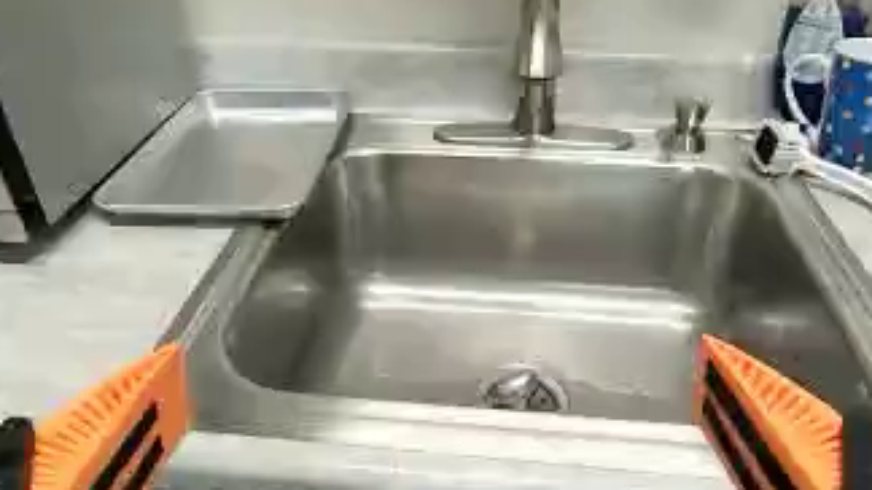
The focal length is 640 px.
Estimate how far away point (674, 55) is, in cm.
86.2
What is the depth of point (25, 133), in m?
0.611
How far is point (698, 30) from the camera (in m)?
0.856
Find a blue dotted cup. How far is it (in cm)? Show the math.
Position in the image: (870, 76)
Opposite edges: (827, 156), (866, 38)
Size in the image = sqrt((866 - 827)^2 + (156 - 38)^2) = 124 px
True size ≈ 13.4 cm
Depth = focal length * true size / size in the image = 640 * 13.4 / 124 = 69.2 cm
